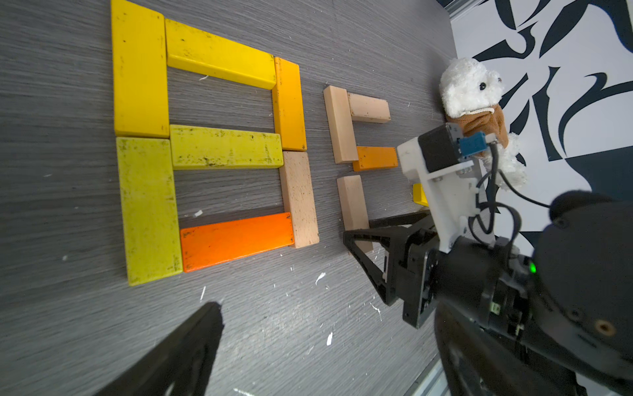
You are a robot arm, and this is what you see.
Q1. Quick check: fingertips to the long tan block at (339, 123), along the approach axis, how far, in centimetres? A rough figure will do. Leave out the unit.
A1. 22

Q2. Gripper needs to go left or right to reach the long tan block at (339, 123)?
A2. right

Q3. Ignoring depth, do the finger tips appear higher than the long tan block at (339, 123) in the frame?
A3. no

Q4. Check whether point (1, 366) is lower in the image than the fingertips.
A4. yes

